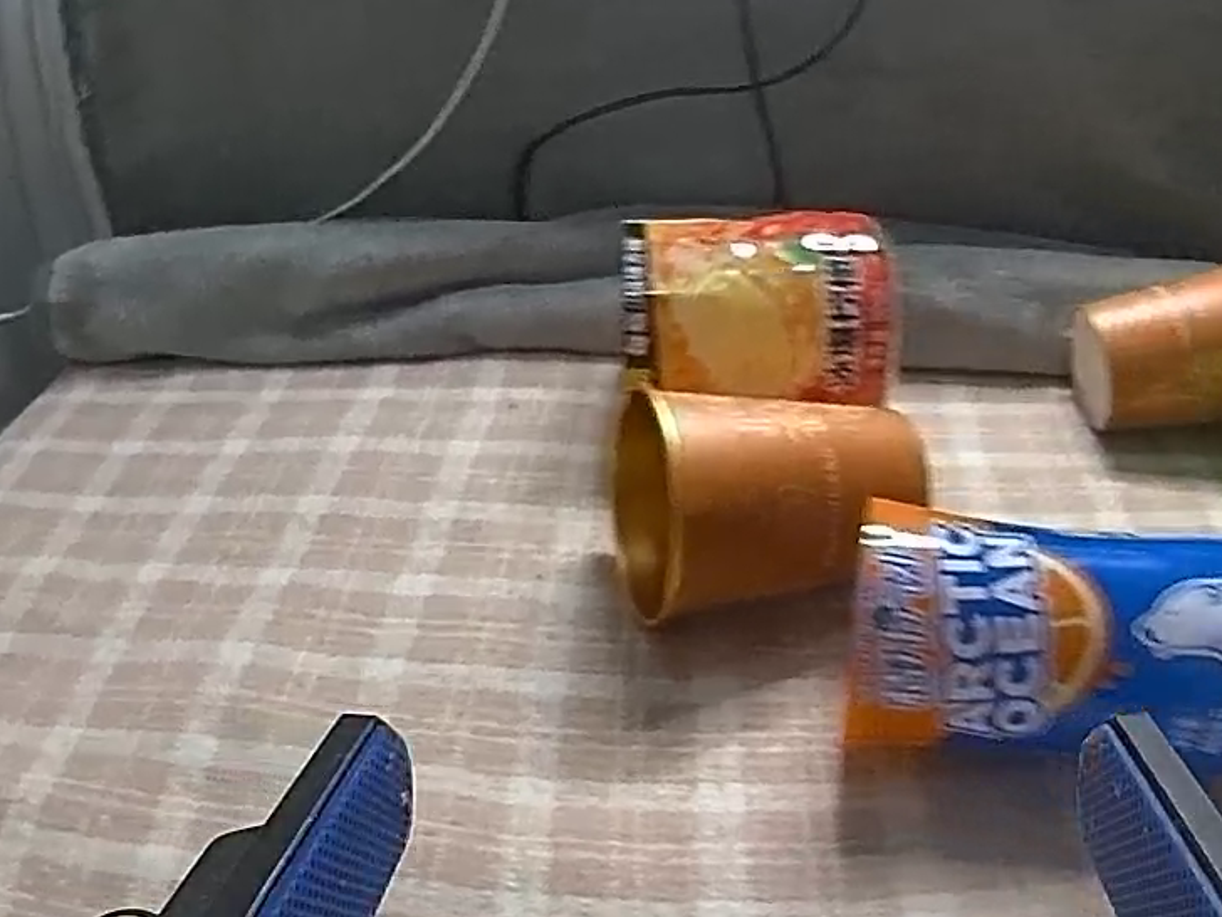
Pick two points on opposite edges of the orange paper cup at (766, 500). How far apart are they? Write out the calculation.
Real size ≈ 5.7 cm
Opposite edges: (759, 599), (775, 401)
Apparent size = √((775 − 759)² + (599 − 401)²) = 199 px
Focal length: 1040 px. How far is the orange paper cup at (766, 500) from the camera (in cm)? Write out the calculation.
Depth = focal length × real size / apparent size = 1040 × 5.7 / 199 = 29.8 cm
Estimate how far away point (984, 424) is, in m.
0.420
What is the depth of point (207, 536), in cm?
33.0
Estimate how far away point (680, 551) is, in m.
0.277
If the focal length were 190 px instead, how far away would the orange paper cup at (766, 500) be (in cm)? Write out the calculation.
Depth = focal length × real size / apparent size = 190 × 5.7 / 199 = 5.4 cm
